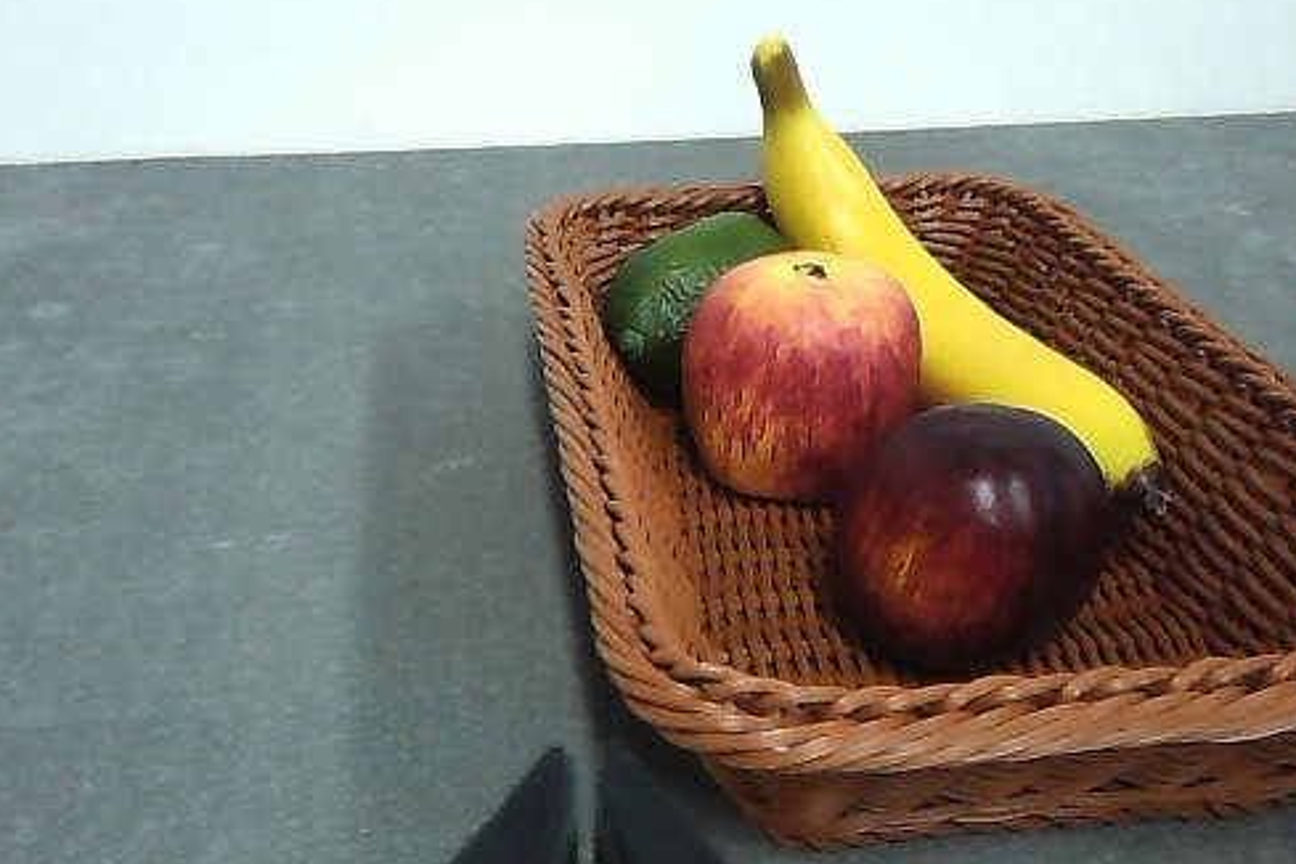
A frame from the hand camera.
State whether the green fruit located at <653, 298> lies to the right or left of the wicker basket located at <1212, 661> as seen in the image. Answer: left
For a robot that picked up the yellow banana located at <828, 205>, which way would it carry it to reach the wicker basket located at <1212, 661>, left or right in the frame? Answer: right
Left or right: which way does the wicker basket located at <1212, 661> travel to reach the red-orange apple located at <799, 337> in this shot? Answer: left
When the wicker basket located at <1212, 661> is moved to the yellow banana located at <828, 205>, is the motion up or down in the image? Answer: up
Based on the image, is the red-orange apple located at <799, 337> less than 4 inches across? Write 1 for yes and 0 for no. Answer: 1
